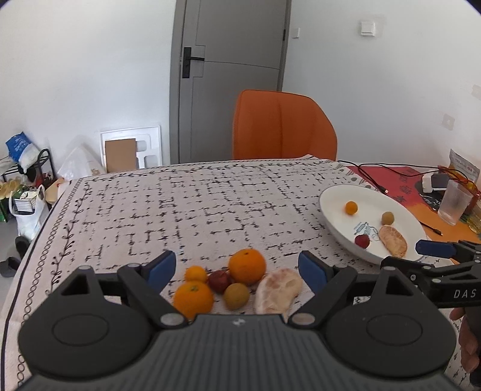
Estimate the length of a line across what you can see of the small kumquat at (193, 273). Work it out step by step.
True size ≈ 2.4 cm
Edge pixels: (184, 272), (207, 275)
Size in the image = sqrt((207 - 184)^2 + (275 - 272)^2) = 23 px
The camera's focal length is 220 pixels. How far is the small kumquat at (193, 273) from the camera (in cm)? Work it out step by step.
Distance from the camera = focal length * true size / size in the image = 220 * 2.4 / 23 = 23.0 cm
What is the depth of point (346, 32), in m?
0.901
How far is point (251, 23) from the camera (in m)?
1.297
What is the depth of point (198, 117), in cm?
158.5
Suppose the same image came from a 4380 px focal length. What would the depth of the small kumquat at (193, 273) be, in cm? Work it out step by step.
Distance from the camera = focal length * true size / size in the image = 4380 * 2.4 / 23 = 457.0 cm
